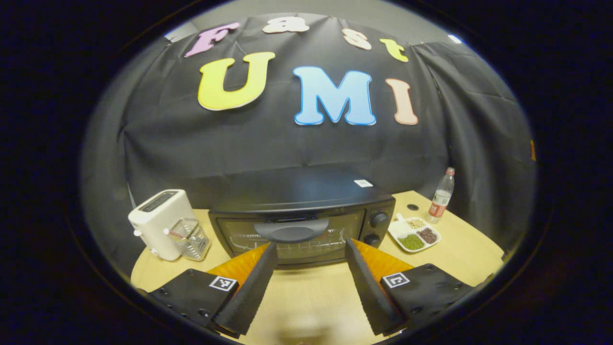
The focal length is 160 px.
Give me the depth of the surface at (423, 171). 73.7 cm
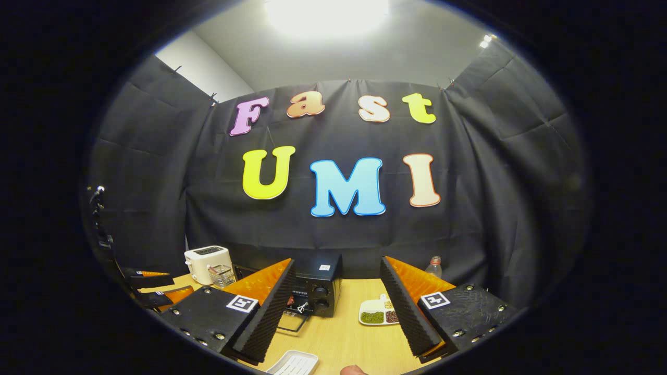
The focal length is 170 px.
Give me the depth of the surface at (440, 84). 97.9 cm
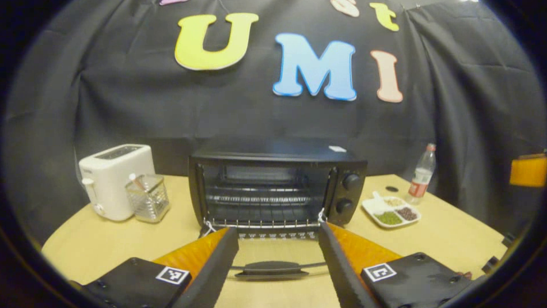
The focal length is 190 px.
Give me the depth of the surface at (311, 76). 68.7 cm
